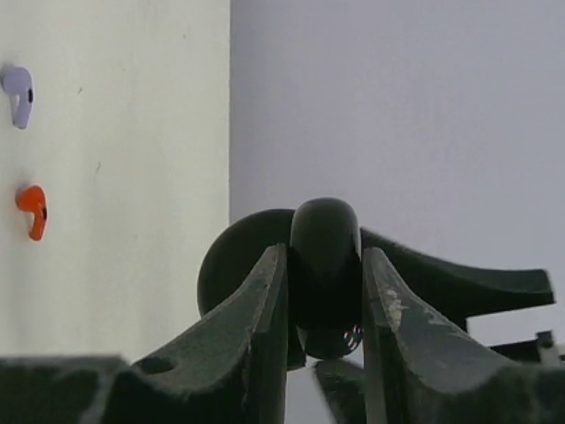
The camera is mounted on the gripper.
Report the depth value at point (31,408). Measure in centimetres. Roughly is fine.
3
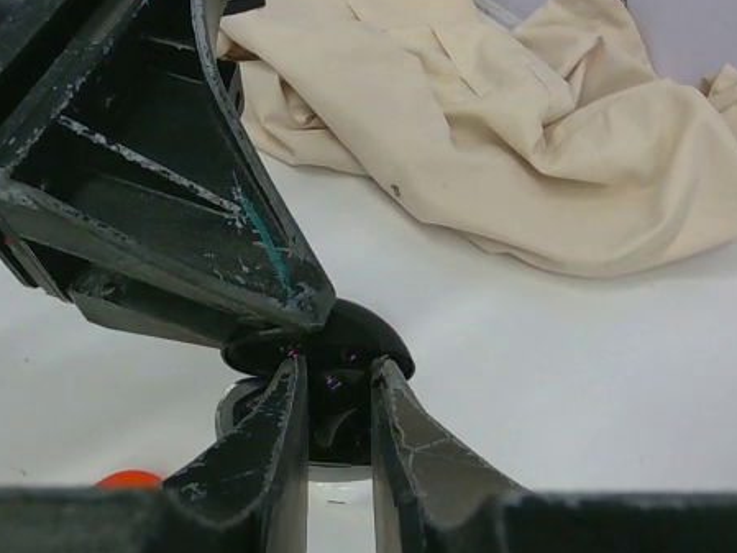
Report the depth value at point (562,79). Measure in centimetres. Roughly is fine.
49
